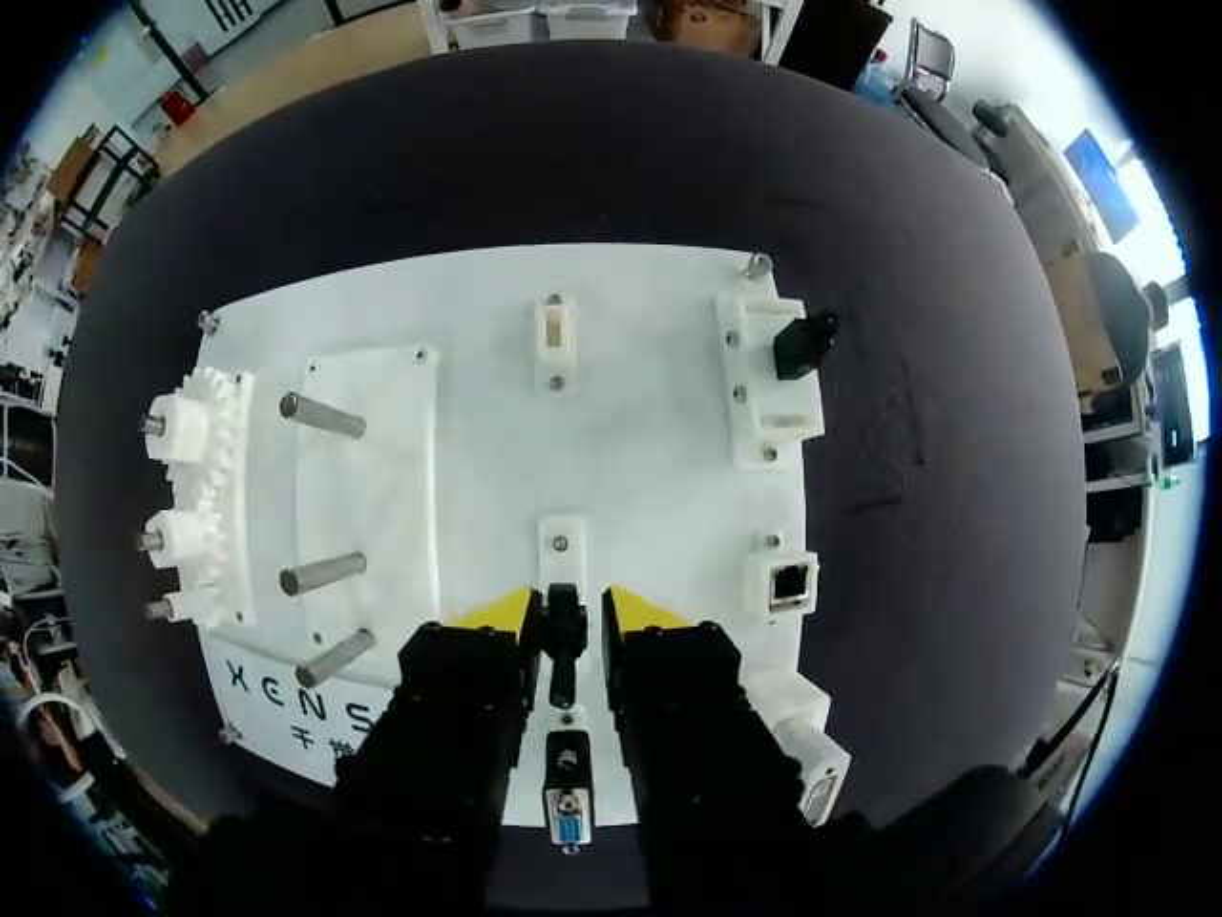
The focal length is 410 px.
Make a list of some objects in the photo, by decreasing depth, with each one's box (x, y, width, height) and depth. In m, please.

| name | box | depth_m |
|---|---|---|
| white assembly board | [200, 245, 606, 580] | 0.139 |
| white plastic bracket | [535, 294, 44, 103] | 0.138 |
| white plastic bracket | [538, 516, 56, 92] | 0.133 |
| white plastic bracket | [716, 294, 109, 176] | 0.123 |
| white plastic bracket | [743, 546, 76, 75] | 0.121 |
| metal peg | [279, 392, 88, 47] | 0.091 |
| metal peg | [279, 552, 88, 44] | 0.085 |
| metal peg | [296, 629, 80, 59] | 0.082 |

